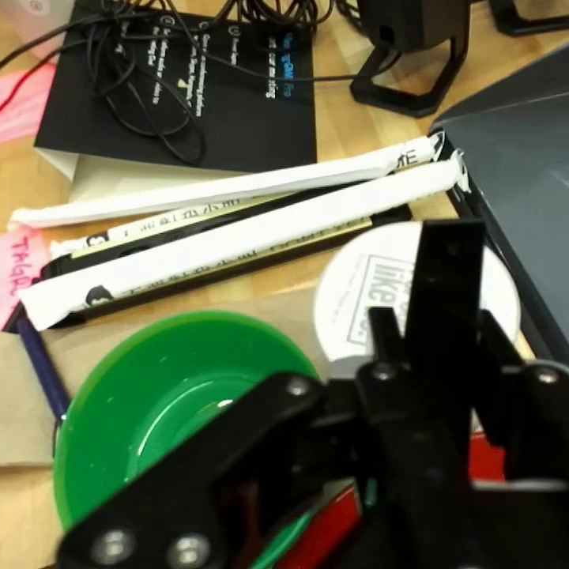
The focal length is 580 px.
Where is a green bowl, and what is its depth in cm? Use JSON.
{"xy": [193, 360], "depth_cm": 29.1}
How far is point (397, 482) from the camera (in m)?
0.09
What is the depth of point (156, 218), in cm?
35.6
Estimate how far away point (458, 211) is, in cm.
34.8
